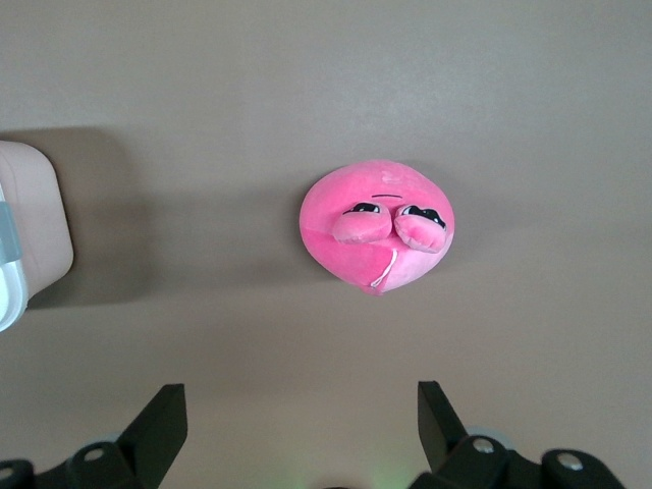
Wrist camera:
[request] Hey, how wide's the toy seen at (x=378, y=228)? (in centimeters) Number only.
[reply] 16.1
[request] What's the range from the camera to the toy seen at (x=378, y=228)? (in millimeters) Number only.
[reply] 367
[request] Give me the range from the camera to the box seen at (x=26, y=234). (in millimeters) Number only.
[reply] 447
